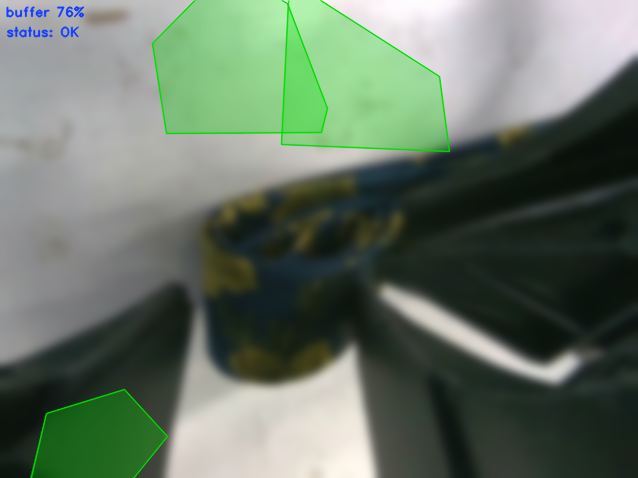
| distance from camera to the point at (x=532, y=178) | 0.180 m |
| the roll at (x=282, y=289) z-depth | 0.127 m |
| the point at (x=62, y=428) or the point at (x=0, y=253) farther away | the point at (x=0, y=253) |
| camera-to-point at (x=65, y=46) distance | 0.117 m |
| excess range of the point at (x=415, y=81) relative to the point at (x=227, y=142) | 0.046 m |
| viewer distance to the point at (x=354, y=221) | 0.163 m |
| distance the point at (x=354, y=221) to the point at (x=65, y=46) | 0.108 m |
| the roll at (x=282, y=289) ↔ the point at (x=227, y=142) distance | 0.061 m |
